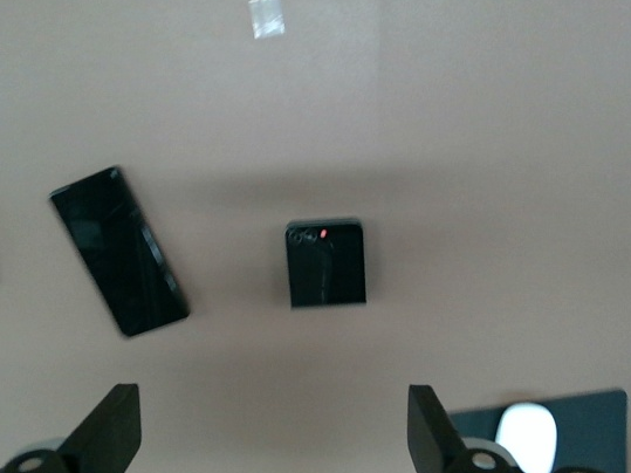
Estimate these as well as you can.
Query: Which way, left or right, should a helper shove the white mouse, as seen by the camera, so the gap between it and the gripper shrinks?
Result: Left
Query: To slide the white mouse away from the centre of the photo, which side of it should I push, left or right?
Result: Left
